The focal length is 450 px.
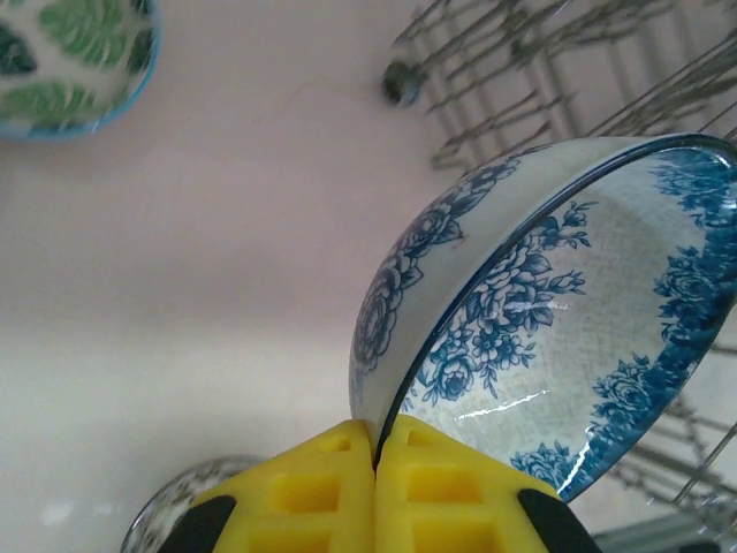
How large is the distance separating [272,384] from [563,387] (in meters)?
0.236

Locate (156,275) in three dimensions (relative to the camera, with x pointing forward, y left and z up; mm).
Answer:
(304, 144, 0)

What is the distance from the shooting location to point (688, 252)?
0.129 metres

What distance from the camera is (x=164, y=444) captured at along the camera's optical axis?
30.9 cm

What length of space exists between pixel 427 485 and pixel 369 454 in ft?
0.035

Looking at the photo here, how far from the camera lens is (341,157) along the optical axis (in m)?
0.355

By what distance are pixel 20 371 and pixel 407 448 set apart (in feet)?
0.975

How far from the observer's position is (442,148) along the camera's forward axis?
1.282 feet

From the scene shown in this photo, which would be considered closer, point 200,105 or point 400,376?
point 400,376

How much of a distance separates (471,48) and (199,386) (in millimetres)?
354

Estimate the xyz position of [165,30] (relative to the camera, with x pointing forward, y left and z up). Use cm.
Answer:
(30.2, 13.7, 16.5)

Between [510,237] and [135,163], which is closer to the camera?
[510,237]

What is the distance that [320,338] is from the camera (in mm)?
352

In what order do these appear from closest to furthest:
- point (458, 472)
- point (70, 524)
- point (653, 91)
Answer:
1. point (458, 472)
2. point (70, 524)
3. point (653, 91)

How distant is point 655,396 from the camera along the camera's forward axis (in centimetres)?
14.3

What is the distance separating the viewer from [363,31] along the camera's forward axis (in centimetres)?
36.0

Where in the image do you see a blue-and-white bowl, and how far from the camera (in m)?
[553,334], 0.152 m

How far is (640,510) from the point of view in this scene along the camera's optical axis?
0.508 meters
